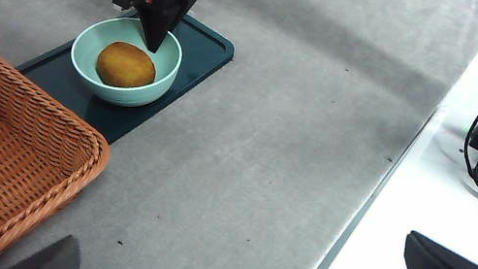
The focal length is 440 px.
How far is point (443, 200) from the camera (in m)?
0.498
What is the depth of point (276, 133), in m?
0.530
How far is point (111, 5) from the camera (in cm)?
65.2
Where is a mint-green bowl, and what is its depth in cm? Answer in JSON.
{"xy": [123, 29], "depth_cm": 54.5}
